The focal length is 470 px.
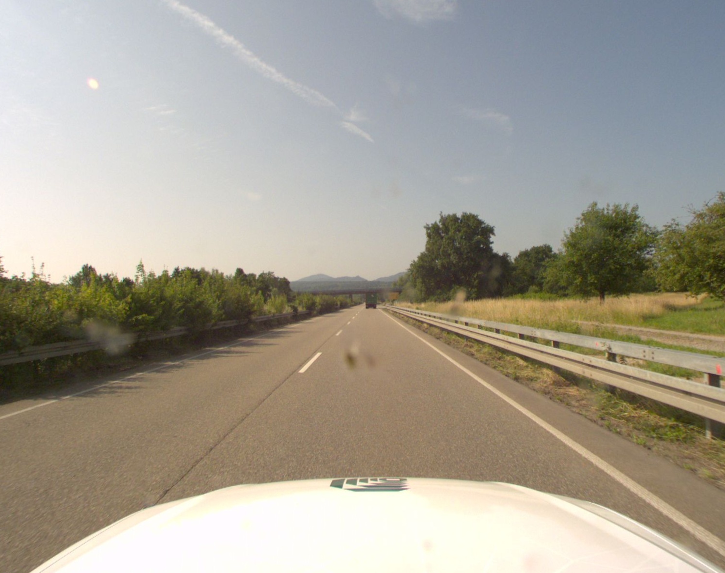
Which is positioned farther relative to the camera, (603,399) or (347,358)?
(347,358)

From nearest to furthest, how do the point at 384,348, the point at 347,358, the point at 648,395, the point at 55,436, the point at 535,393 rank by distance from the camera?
the point at 648,395 < the point at 55,436 < the point at 535,393 < the point at 347,358 < the point at 384,348

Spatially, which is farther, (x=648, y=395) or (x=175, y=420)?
(x=175, y=420)

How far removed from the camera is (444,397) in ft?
24.5

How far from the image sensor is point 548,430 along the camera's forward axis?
5475 mm

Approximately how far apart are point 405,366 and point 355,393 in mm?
3440

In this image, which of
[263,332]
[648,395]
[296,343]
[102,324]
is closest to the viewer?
[648,395]

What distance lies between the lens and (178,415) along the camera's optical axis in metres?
6.62

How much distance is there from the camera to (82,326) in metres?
10.6

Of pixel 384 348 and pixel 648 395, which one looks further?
pixel 384 348

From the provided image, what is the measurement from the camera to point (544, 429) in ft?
17.9

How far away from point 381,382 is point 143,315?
8.77 m

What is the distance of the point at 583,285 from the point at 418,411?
27.9 meters

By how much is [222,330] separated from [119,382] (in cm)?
1222

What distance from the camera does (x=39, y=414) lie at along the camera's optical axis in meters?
6.88

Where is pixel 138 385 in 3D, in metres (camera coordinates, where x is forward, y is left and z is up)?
(9.23, 4.42, -1.95)

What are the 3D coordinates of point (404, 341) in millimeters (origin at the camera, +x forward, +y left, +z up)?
(18516, -1657, -2172)

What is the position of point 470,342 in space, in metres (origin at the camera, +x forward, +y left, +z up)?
(16.55, -3.82, -1.98)

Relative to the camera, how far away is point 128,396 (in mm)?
8118

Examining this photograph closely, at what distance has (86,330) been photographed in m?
11.1

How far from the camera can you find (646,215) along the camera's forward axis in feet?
103

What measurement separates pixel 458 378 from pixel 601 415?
133 inches

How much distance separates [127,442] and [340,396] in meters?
3.34
